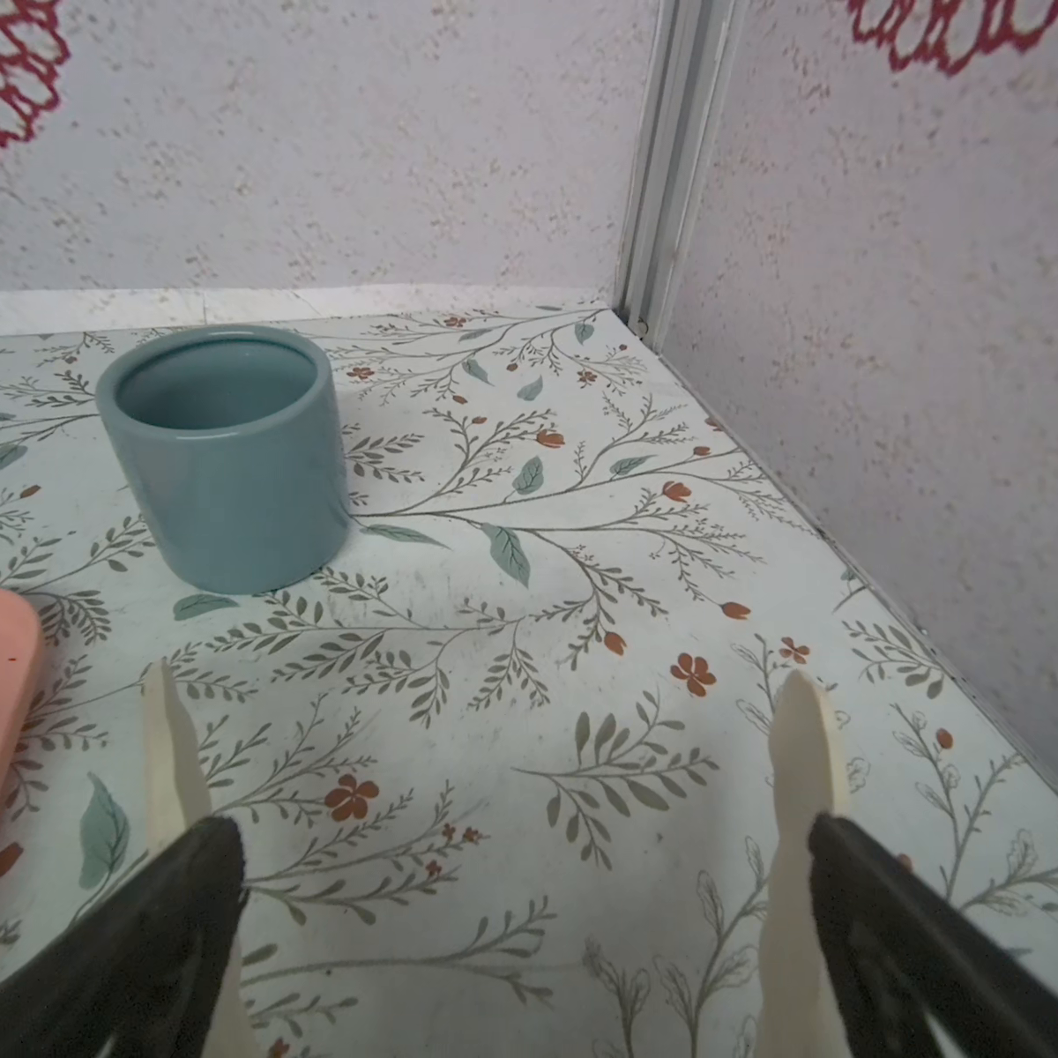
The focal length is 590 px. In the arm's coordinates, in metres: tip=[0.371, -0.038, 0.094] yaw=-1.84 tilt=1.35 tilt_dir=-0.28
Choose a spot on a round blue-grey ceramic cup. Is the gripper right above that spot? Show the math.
Round blue-grey ceramic cup: at (261, 453)
Spot straight below the gripper: (505, 1009)
Gap right in the picture ≈ -0.086 m
Gap up in the picture ≈ 0.123 m
Picture right, in the arm's axes = (cos(yaw), sin(yaw)) = (cos(-1.84), sin(-1.84)) = (-0.266, -0.964)
Picture up, in the arm's axes = (-sin(yaw), cos(yaw)) = (0.964, -0.266)
Move = gap right × picture right + gap up × picture up = -0.086 × (-0.266, -0.964) + 0.123 × (0.964, -0.266) = (0.141, 0.050) m
Goal = tip + move = (0.371, -0.038) + (0.141, 0.050) = (0.512, 0.012) m
Distance to move = √(0.141² + 0.050²) = 0.150 m
Lined up (within 0.02 m)? 0.150 ≥ 0.02, so no
